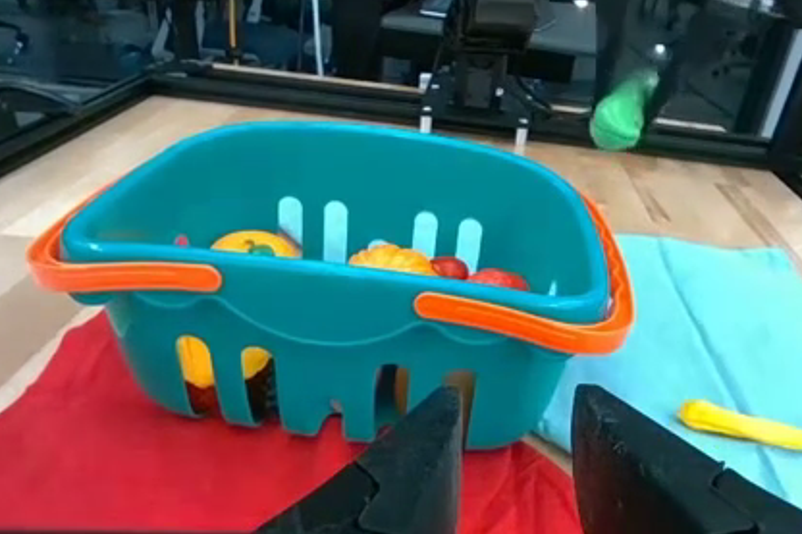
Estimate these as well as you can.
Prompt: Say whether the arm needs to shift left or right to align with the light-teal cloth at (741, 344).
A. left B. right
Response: B.

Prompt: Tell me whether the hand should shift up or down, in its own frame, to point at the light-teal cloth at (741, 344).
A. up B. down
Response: B.

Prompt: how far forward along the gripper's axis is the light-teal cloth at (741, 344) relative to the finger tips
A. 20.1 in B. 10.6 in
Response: B.

